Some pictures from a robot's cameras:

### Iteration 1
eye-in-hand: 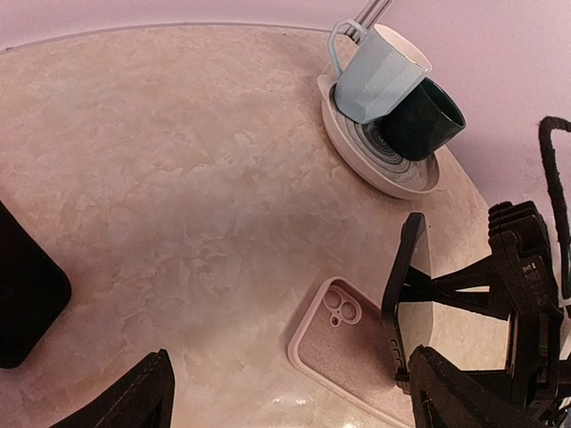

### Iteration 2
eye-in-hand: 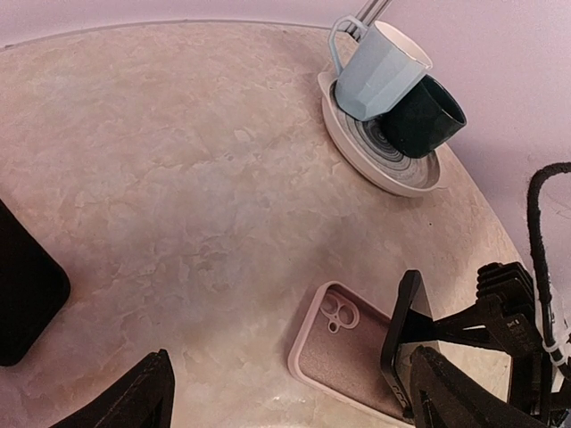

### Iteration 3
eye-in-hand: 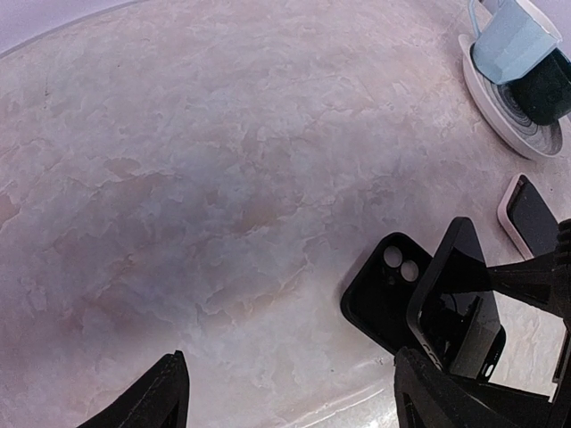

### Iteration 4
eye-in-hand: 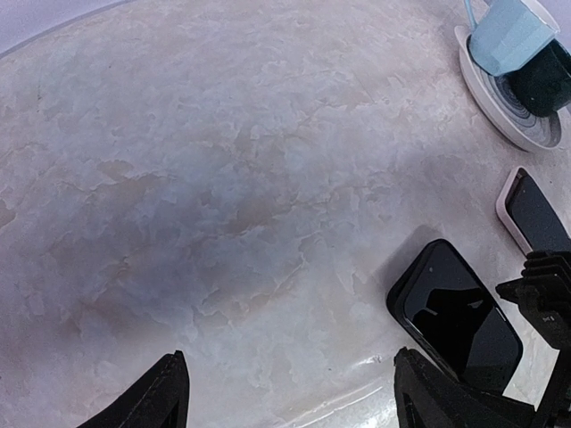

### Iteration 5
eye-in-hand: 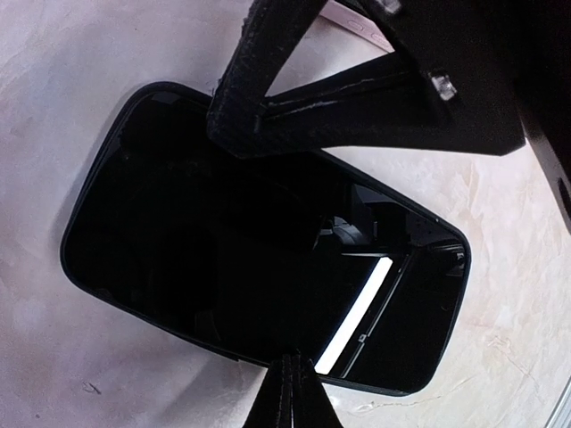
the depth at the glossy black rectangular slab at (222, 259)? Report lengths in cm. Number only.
10.0
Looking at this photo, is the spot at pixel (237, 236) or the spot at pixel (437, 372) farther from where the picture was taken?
spot at pixel (437, 372)
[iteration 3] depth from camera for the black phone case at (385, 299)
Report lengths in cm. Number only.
20.8
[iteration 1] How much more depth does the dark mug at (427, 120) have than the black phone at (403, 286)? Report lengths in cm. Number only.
18.8
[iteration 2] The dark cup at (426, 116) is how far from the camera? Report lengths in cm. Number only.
33.2
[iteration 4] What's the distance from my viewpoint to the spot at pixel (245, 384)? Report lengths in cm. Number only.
17.9
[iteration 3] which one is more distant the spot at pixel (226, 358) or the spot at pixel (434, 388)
spot at pixel (226, 358)
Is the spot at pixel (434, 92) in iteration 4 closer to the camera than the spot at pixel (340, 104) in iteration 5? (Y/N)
N
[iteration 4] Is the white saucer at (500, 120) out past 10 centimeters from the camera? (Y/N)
Y
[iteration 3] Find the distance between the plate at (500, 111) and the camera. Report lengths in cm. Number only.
30.3
